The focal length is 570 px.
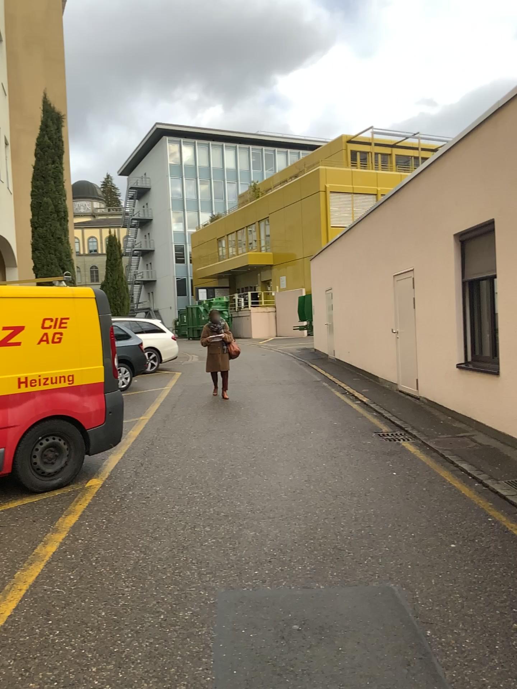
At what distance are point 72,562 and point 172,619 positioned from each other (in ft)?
3.36

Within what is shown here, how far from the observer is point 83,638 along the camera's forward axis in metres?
2.81

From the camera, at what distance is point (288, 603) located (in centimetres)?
305

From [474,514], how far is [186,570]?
2.21m

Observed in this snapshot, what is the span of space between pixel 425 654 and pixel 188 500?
2433 millimetres

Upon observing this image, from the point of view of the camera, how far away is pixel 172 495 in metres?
4.83

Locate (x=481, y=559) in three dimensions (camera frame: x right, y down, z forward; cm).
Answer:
(140, 139, 355)

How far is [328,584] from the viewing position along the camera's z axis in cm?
333

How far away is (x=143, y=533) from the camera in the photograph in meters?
4.08

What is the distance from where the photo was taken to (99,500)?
4809mm

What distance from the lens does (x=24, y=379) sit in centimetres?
500

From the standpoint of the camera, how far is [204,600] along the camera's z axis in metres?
3.14

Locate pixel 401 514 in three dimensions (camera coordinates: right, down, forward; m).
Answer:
(1.10, 1.35, 4.35)

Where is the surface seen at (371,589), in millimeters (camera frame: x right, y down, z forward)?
(628, 1389, 3143)

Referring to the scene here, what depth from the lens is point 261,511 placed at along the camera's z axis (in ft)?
14.6
